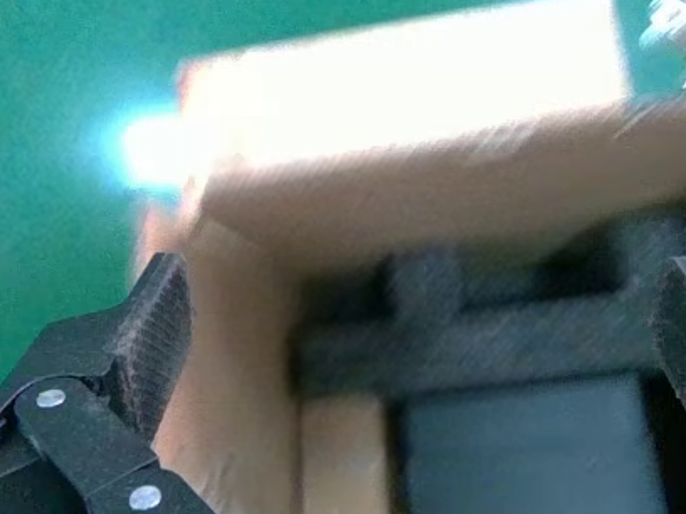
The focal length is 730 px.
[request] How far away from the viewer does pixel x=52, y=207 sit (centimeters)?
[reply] 47.5 centimeters.
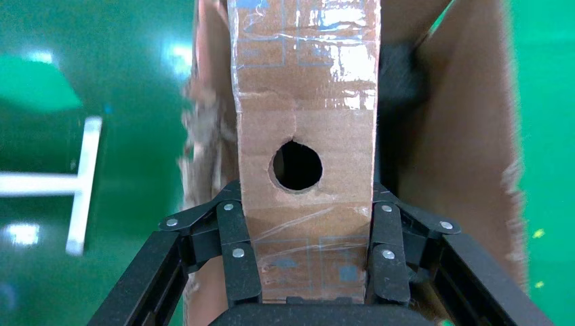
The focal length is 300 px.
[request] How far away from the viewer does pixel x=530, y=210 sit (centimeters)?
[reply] 42.5 centimeters.
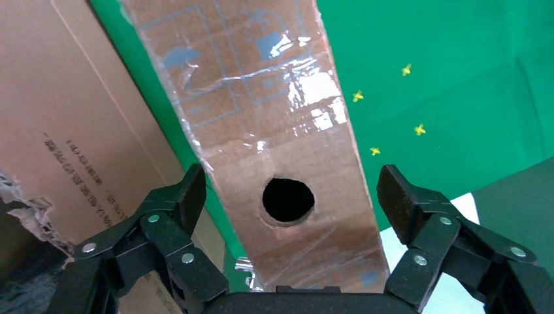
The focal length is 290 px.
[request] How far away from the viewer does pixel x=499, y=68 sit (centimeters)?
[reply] 34.6 centimeters.
